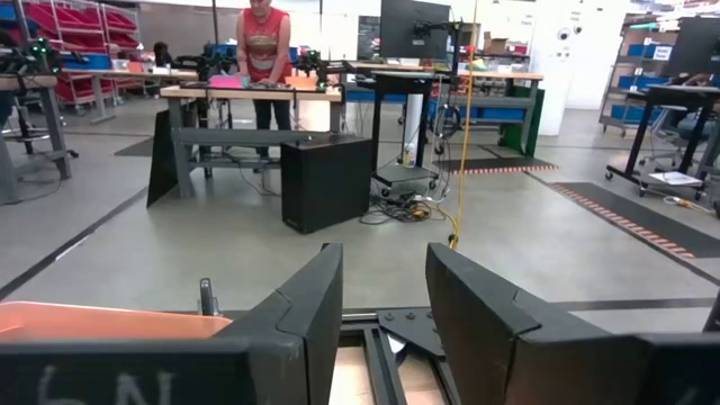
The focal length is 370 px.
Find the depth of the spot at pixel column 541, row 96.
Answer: roughly 4.24 m
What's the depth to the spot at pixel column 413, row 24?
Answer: roughly 2.77 m
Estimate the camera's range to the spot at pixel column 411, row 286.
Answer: roughly 1.88 m
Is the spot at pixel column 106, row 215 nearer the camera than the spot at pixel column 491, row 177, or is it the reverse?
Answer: the spot at pixel column 106, row 215
